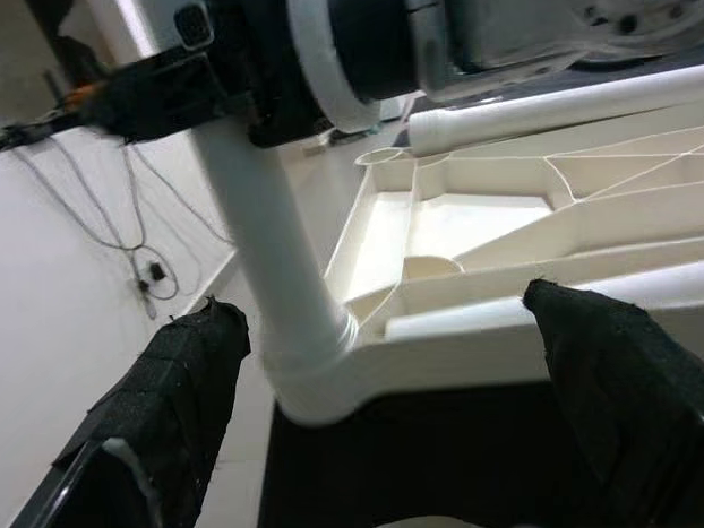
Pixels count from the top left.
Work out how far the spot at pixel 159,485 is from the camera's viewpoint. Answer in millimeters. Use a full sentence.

The spot at pixel 159,485 is at a depth of 67 mm.

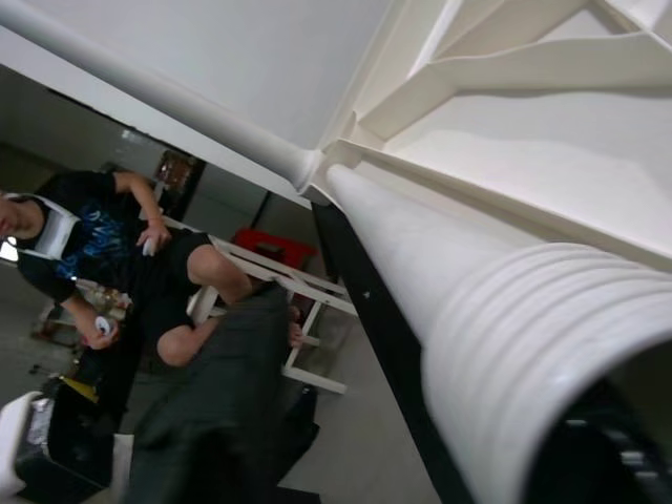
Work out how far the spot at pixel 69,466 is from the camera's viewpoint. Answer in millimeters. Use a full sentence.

The spot at pixel 69,466 is at a depth of 225 mm.

